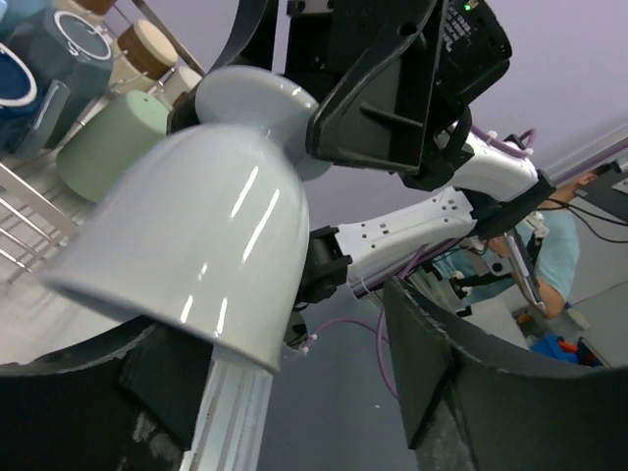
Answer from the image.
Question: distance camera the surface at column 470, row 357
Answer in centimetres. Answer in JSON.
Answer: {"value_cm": 7.5}

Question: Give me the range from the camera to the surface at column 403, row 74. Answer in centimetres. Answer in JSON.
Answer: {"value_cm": 19.1}

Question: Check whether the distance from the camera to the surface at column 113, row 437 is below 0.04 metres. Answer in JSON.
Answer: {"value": false}

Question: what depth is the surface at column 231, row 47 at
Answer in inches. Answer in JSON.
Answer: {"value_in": 7.9}

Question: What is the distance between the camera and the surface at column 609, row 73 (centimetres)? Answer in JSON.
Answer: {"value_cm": 67.6}

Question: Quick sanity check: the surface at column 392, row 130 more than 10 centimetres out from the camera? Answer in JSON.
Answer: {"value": true}

